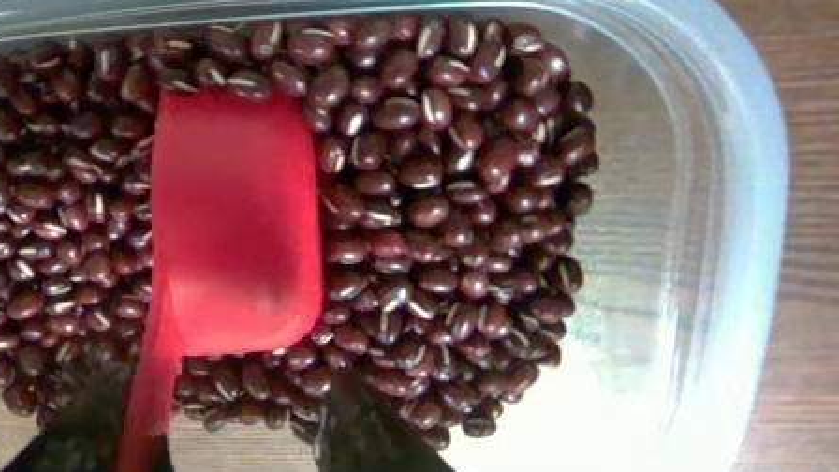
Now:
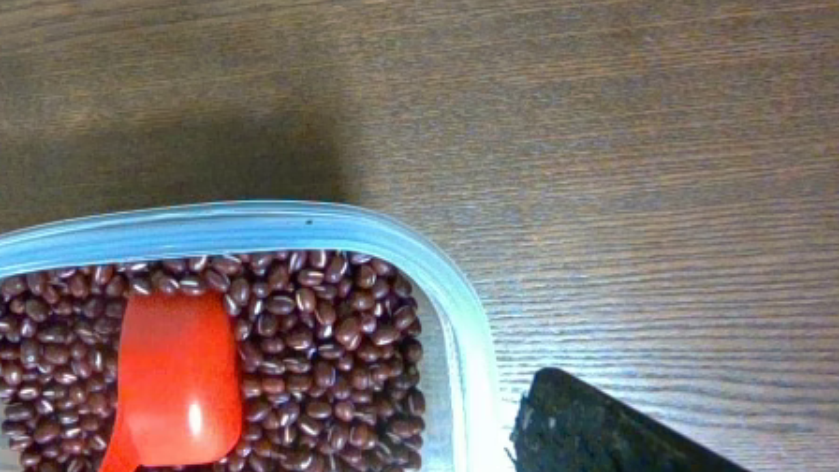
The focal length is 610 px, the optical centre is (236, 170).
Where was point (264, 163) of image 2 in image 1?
out of view
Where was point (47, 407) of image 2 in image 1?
[26, 271]
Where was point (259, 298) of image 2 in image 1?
[361, 105]
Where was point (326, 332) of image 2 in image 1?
[463, 162]
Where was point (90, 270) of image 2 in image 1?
[86, 57]
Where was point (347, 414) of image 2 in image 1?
[477, 288]
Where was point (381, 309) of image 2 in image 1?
[543, 133]
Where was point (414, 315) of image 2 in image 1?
[593, 144]
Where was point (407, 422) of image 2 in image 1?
[553, 301]
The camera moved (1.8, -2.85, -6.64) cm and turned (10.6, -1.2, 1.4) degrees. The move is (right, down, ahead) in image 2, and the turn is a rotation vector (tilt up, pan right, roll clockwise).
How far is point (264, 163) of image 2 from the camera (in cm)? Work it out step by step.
Same point in image 1: out of view, so can't triangulate
Estimated depth ≈ 22.4 cm
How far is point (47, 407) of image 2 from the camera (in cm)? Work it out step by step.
Same point in image 1: (26, 271)
Lens distortion: small
With the camera's turn undone = (26, 271) rotated by (-10.6, 1.2, -1.4) degrees = (34, 396)
Parallax in x = 34 - 47 = -13 px
Pixels from centre = 34 - 236 = -202 px
Depth = (focal length * move right - pixels from centre * move ahead) / parallax = (610 * 1.8 - (-202) * (-6.64)) / (-13) = (1098 - 1341.28) / (-13) = -243.28 / (-13) = 18.7 cm
